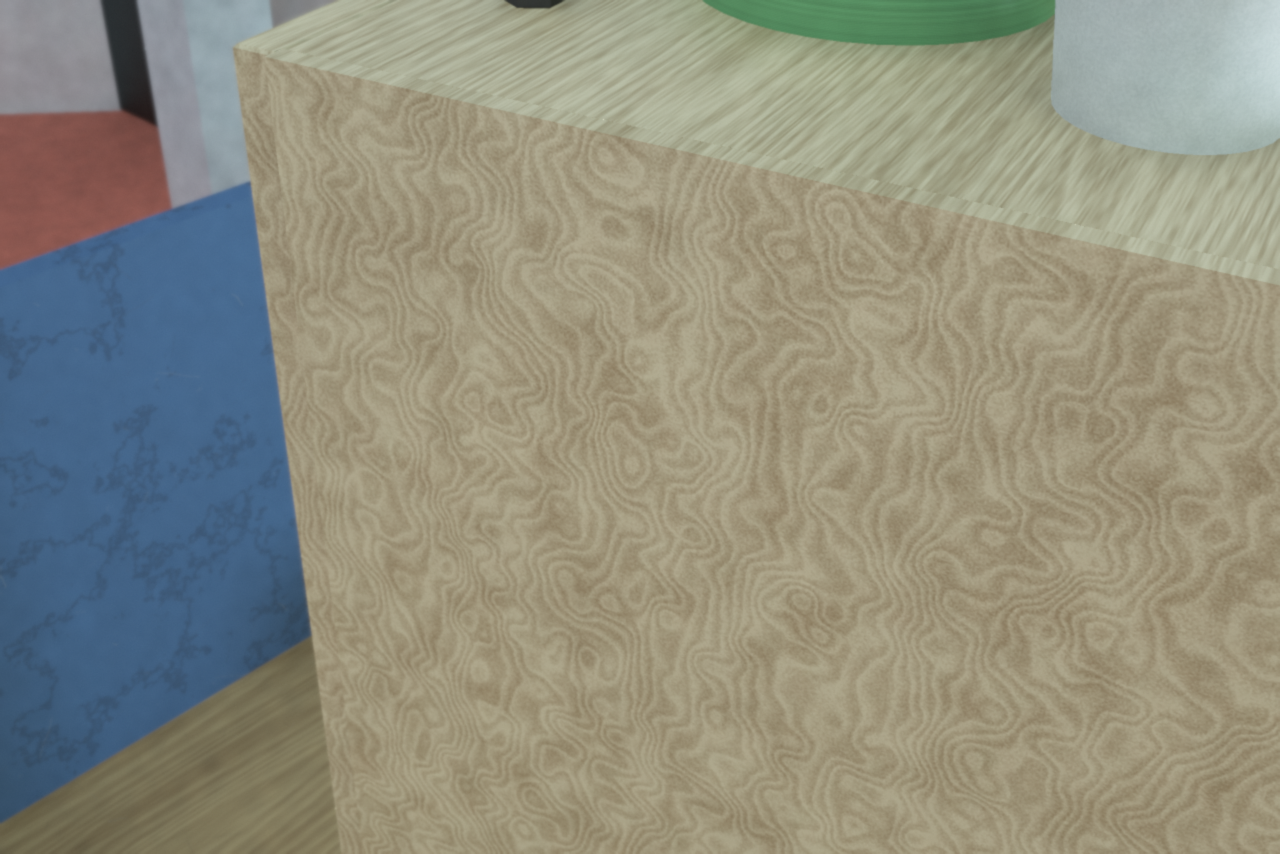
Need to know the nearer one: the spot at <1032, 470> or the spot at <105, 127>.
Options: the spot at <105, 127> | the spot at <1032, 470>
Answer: the spot at <1032, 470>
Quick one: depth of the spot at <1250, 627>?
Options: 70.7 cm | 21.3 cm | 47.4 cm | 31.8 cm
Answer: 31.8 cm
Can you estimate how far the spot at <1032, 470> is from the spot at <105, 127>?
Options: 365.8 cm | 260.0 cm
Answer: 365.8 cm
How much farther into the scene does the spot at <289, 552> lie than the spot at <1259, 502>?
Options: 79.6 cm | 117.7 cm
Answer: 79.6 cm
